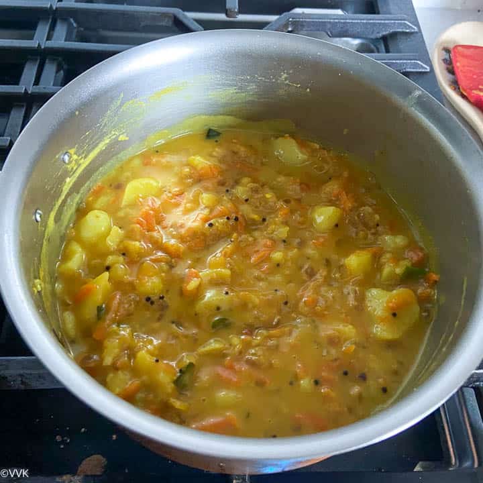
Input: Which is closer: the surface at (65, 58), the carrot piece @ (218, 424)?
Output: the carrot piece @ (218, 424)
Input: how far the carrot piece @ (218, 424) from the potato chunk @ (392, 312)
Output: approx. 10.4 cm
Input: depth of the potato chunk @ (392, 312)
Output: approx. 40.8 cm
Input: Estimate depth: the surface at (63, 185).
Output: approx. 41.9 cm
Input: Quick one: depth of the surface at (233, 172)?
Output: approx. 46.2 cm
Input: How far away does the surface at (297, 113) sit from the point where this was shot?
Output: approx. 46.7 cm
